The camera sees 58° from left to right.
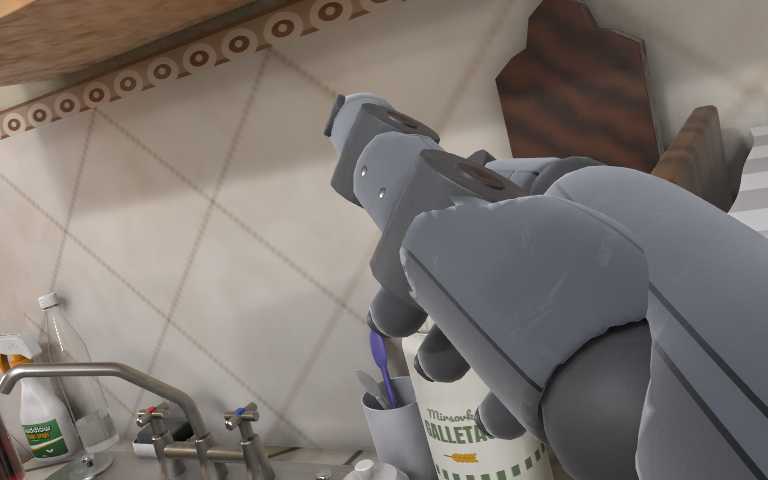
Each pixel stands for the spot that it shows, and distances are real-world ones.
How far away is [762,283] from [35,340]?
1242mm

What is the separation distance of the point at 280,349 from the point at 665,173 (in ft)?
2.198

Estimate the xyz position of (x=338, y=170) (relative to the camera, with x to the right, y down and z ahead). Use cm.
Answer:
(-1.0, -1.5, 14.9)

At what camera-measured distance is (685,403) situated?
0.071 metres

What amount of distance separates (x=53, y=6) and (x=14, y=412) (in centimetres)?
102.5

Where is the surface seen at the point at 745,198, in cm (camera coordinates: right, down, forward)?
(19.6, -2.3, 37.8)

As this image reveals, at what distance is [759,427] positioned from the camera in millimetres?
63

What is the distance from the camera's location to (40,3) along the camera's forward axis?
0.544m

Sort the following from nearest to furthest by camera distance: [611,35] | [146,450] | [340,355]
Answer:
[611,35]
[340,355]
[146,450]

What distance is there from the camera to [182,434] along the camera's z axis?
3.451ft

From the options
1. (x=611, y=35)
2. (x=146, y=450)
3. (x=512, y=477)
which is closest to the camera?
(x=611, y=35)

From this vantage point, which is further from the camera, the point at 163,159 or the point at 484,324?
the point at 163,159

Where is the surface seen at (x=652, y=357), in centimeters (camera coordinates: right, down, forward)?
(3.0, 1.3, 7.9)

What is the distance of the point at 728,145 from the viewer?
608 millimetres

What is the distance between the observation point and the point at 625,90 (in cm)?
60.1

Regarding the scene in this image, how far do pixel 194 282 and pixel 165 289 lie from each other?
6.3 cm

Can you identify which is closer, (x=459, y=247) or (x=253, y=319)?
(x=459, y=247)

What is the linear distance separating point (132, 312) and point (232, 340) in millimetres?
195

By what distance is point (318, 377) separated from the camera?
0.926 metres

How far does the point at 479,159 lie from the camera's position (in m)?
0.178

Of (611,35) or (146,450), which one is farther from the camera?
(146,450)

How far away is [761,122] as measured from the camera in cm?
59.1

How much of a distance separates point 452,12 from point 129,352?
0.746 metres
